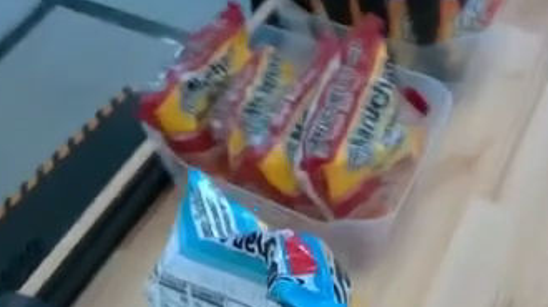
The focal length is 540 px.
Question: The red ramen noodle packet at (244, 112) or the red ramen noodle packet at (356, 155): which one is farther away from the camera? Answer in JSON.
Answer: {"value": "red ramen noodle packet at (244, 112)"}

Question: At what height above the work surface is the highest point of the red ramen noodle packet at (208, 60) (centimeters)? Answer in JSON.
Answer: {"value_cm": 10.2}

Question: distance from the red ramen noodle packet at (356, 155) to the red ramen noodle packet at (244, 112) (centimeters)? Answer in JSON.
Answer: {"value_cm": 9.8}

